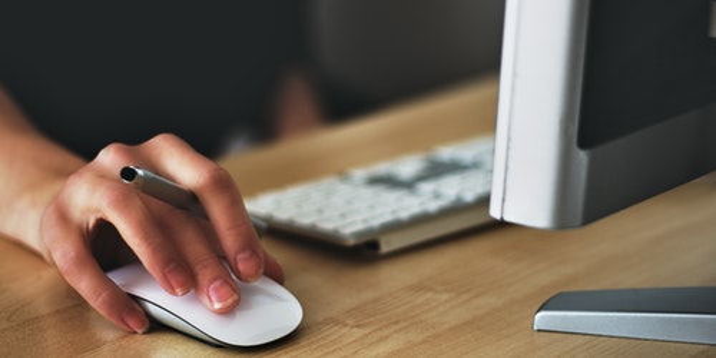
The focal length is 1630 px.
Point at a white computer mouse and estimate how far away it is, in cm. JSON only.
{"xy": [208, 325], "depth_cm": 87.3}
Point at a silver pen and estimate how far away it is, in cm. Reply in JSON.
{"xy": [171, 192], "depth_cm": 91.6}
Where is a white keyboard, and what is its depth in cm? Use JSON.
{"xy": [387, 199], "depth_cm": 108.9}
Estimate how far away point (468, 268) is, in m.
1.011
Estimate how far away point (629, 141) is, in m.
0.821
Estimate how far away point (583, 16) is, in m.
0.789
